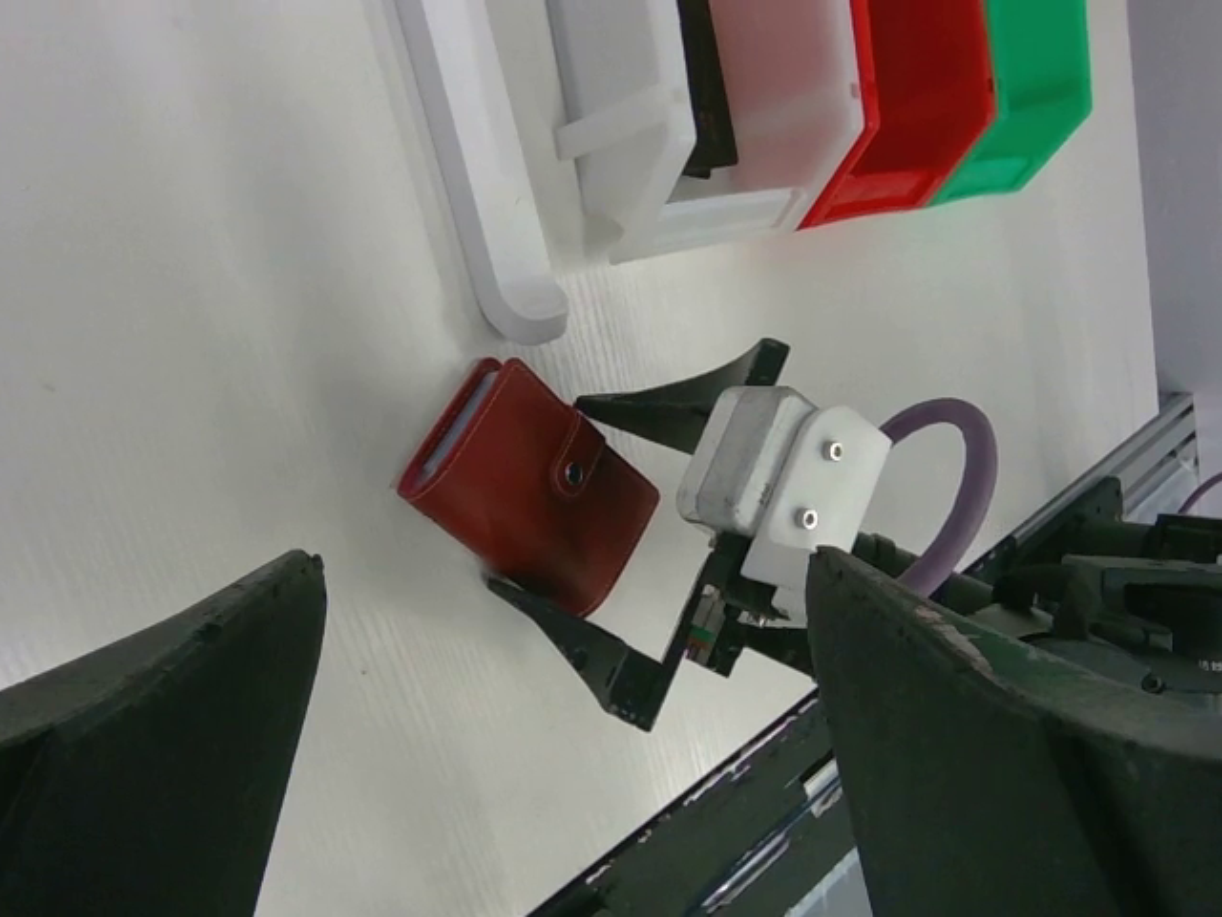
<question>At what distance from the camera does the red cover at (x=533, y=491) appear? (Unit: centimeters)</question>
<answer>34.4 centimeters, roughly.</answer>
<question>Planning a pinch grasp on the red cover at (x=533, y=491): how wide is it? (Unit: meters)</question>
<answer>Somewhere near 0.073 meters.</answer>
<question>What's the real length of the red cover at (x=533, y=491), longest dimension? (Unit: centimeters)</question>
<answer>close to 10.6 centimeters</answer>
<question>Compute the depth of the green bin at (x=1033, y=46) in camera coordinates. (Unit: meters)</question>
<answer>Maybe 0.518 meters.</answer>
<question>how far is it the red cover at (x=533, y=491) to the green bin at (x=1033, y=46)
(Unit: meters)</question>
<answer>0.449 meters or so.</answer>
